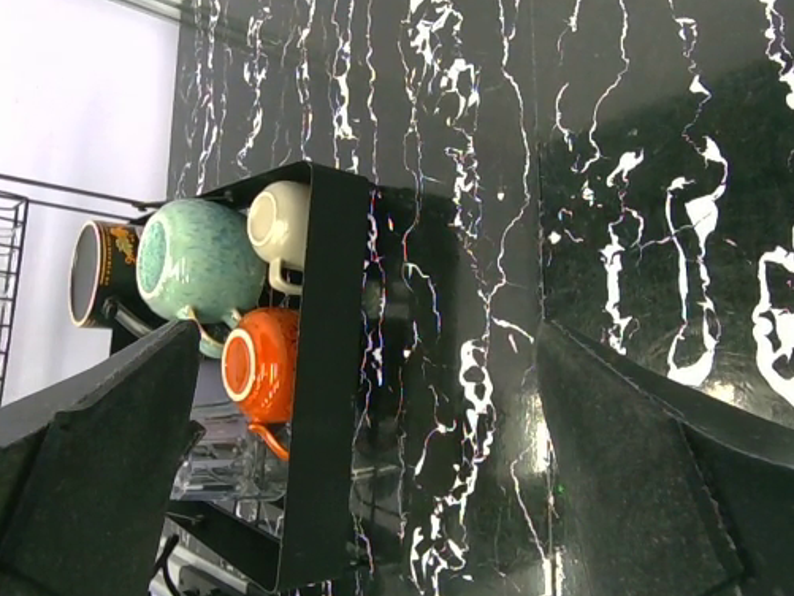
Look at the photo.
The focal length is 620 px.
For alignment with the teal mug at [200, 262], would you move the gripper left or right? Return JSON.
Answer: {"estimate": "left"}
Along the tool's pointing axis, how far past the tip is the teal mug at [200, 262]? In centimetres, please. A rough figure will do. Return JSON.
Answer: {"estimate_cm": 23}
